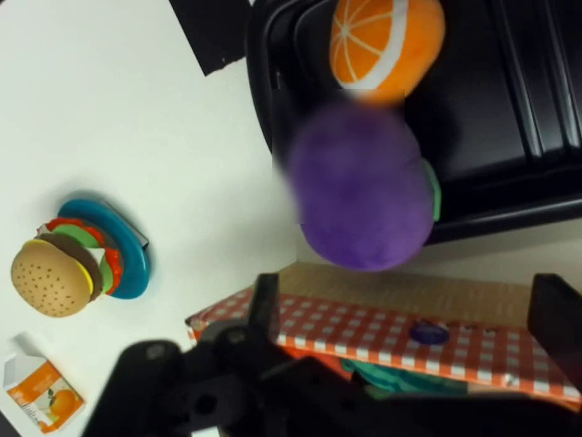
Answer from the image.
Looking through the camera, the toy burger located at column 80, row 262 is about 14 inches away.
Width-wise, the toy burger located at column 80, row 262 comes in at 4 inches.
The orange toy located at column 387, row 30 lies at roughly 8 inches from the camera.
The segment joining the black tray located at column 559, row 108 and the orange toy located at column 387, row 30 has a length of 4 inches.
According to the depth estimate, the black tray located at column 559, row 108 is 9 inches from the camera.
